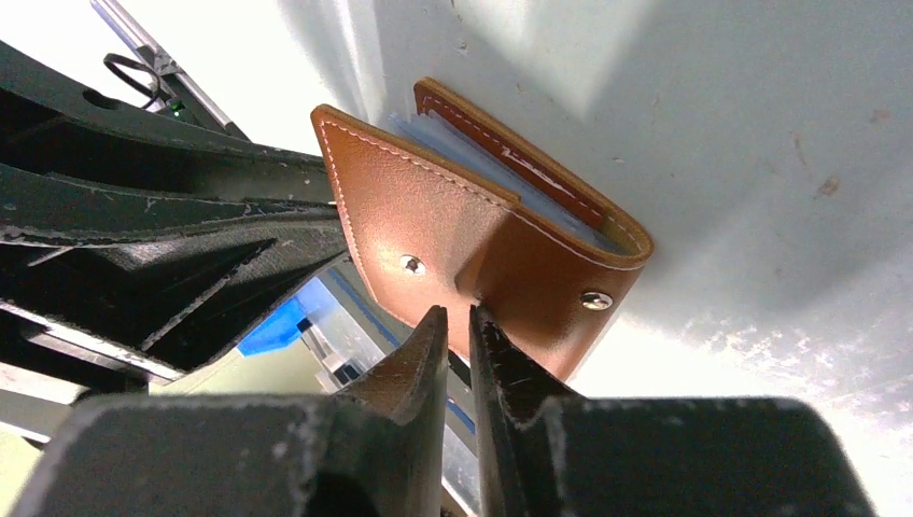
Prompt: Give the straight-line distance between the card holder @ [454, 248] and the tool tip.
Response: Around 34 mm.

